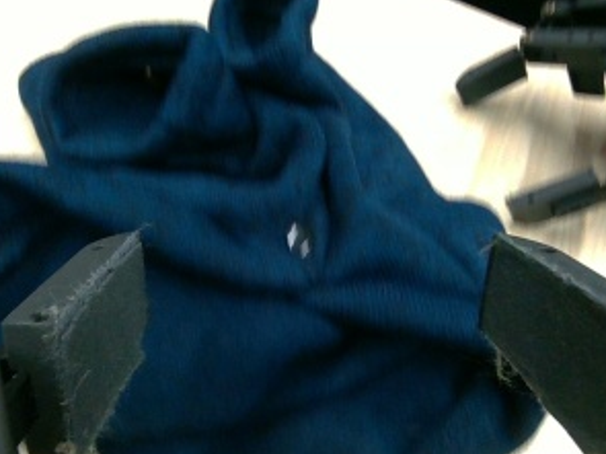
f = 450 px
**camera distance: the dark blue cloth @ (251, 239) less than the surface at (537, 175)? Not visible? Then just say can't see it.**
Yes.

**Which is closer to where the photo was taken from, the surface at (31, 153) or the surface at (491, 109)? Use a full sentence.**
In the depth comparison of the surface at (31, 153) and the surface at (491, 109), the closer one is the surface at (31, 153).

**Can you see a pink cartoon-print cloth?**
No.

